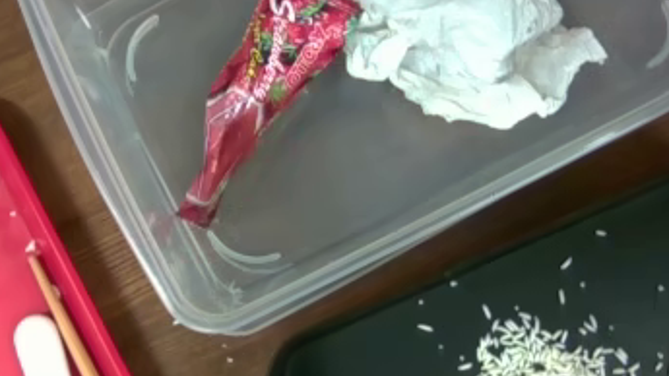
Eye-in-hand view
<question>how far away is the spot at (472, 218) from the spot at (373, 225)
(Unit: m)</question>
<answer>0.05 meters</answer>
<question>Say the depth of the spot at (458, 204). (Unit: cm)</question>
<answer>23 centimeters</answer>
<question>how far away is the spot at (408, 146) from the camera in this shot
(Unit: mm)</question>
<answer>336 millimeters</answer>
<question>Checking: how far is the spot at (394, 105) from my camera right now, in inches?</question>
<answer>13 inches</answer>
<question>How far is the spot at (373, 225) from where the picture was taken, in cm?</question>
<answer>33 centimeters</answer>
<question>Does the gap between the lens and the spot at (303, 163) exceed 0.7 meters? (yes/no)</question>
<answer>no</answer>
